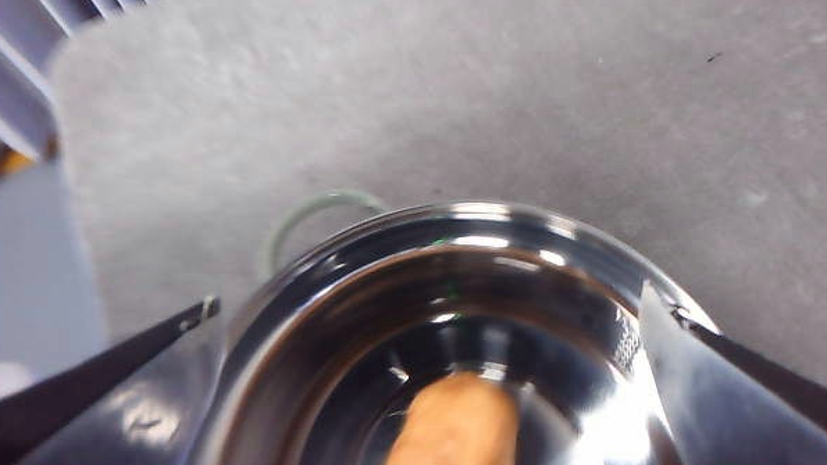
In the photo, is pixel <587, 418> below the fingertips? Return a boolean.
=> True
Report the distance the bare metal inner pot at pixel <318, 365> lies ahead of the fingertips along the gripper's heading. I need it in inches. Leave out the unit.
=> 5.5
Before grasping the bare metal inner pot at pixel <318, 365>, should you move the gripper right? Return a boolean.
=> False
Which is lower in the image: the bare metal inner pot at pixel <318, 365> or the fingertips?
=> The bare metal inner pot at pixel <318, 365>
